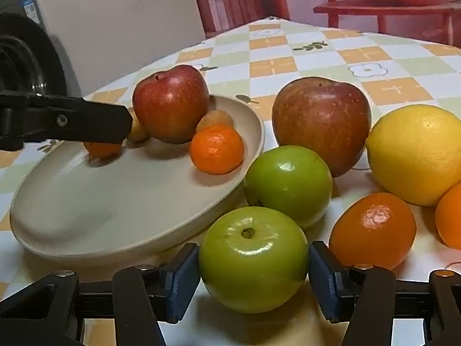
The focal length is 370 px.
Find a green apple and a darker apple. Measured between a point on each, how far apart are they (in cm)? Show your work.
Green apple: at (253, 251), depth ~ 12.4 cm
Darker apple: at (322, 115), depth ~ 20.5 cm
Offset across the image ~ 6.9 cm
Depth offset = 20.5 - 12.4 = 8.1 cm
Total distance = sqrt(offset across the image**2 + depth offset**2) = sqrt(6.9**2 + 8.1**2) = 10.6 cm
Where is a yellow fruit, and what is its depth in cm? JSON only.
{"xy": [421, 150], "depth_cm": 17.7}
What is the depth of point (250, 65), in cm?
45.0
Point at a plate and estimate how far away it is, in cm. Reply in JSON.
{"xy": [77, 209], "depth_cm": 25.4}
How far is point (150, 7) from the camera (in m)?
1.133
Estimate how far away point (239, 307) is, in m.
0.127
